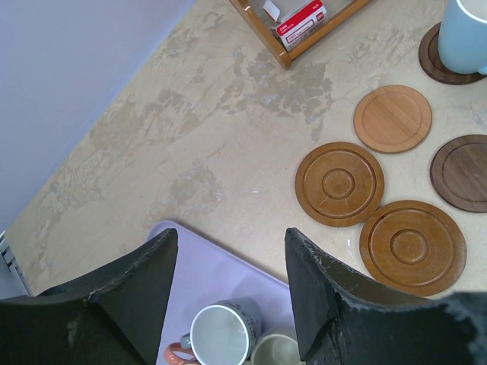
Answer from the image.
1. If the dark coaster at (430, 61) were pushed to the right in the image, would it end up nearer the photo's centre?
no
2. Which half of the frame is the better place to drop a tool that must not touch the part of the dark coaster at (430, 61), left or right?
left
